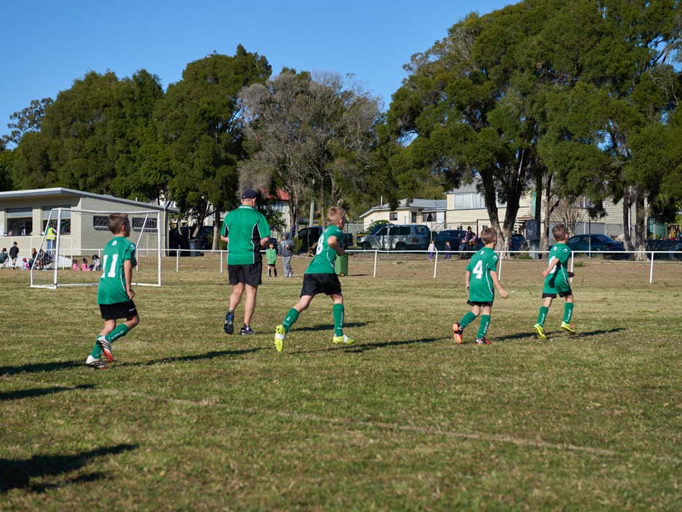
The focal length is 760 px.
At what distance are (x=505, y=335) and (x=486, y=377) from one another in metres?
3.98

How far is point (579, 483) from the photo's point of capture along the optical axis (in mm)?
4183

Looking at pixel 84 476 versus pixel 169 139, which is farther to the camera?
pixel 169 139

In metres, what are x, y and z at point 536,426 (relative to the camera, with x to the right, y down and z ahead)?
(1.38, 1.21, 5.41)

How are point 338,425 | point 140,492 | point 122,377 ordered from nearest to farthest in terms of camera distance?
point 140,492
point 338,425
point 122,377

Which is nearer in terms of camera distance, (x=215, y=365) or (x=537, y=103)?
(x=215, y=365)

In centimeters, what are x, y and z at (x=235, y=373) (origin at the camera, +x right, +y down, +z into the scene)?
(-103, 114, 741)

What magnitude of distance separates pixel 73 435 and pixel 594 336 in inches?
324

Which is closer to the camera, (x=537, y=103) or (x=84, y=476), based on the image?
(x=84, y=476)

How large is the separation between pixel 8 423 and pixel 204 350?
3.80 metres

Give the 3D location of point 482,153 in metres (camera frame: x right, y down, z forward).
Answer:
(6.55, -4.75, 35.31)

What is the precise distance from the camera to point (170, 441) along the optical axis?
4.90 metres

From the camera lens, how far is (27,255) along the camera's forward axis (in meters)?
40.7

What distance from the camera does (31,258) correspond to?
116 ft

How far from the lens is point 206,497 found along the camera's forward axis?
3.91 meters

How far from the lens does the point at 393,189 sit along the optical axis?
44996mm

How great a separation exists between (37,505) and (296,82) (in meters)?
42.9

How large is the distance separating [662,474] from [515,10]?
36.1 m

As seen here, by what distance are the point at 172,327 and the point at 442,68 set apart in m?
29.9

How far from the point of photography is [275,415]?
5648 mm

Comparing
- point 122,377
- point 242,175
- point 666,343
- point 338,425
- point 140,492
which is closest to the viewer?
point 140,492

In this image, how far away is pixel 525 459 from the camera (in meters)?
4.59

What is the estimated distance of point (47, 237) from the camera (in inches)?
1193
